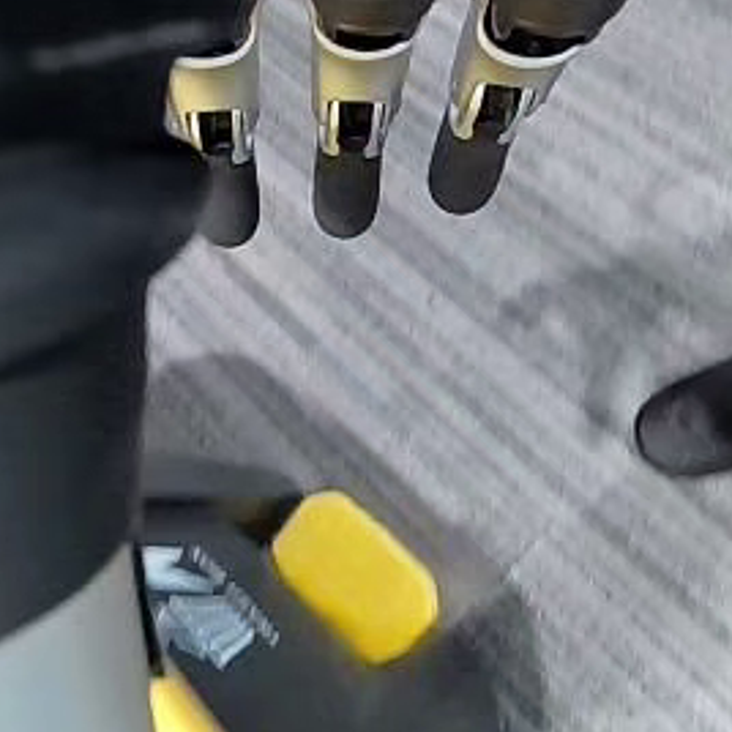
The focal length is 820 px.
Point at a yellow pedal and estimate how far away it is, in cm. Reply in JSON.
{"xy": [342, 564], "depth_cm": 56.5}
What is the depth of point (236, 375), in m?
0.691
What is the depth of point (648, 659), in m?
0.527
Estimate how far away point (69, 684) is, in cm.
6.7
